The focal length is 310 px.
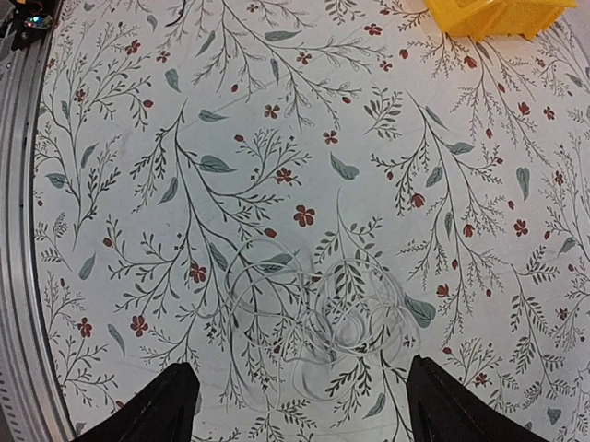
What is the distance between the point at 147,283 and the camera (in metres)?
0.239

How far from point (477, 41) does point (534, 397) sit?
14.80 inches

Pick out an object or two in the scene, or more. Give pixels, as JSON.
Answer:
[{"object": "metal rail", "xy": [18, 277]}]

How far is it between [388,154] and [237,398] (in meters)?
0.237

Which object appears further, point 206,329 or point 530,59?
point 530,59

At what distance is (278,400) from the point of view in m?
0.226

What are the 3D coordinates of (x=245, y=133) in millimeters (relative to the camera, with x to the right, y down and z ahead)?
(-42, -71, 253)

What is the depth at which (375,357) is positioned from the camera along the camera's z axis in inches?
9.00

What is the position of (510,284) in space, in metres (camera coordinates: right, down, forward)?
(0.191, 0.058, 0.233)

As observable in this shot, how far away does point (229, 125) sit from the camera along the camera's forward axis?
0.254 m

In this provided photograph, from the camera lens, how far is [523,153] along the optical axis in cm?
24.7

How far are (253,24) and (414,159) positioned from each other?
0.661ft

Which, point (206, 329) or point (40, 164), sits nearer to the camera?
point (206, 329)

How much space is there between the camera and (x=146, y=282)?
9.41 inches

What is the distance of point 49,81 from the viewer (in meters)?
0.269

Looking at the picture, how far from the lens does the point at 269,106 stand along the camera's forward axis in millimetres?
256

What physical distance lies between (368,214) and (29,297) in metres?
0.344
